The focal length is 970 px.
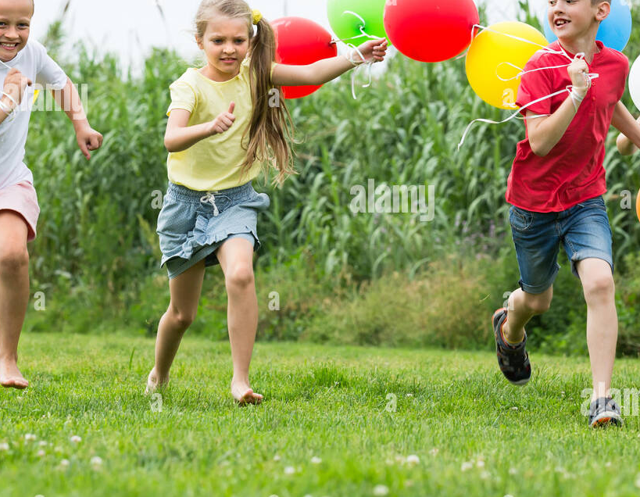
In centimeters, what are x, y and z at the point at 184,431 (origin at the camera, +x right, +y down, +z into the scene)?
(-51, 68, 369)

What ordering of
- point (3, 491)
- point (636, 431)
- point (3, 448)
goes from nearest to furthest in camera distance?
point (3, 491), point (3, 448), point (636, 431)

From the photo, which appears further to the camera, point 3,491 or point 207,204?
point 207,204

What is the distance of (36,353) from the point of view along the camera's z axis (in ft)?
24.2

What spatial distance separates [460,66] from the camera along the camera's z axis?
10603mm

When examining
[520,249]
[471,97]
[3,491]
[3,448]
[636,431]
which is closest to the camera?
[3,491]

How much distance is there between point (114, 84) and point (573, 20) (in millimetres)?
8479

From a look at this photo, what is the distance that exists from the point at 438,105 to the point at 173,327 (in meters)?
6.12

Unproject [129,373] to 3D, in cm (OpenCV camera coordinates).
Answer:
(-113, 75, 591)

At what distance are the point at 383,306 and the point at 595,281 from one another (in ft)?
15.0

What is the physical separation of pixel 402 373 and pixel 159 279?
14.8ft

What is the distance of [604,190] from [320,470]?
2339 mm

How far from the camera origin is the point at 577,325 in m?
8.02

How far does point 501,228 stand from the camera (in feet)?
29.9

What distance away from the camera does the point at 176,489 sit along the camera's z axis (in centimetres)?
274

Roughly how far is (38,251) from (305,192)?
2955 millimetres

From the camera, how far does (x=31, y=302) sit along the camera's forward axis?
406 inches

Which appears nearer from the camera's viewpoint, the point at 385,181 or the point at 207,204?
the point at 207,204

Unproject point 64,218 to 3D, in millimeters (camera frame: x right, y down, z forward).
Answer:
(-2745, -326, 10723)

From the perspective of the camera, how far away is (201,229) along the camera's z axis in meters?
4.76

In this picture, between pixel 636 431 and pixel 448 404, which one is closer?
pixel 636 431

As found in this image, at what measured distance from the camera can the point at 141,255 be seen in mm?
10435

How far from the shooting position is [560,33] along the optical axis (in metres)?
4.39
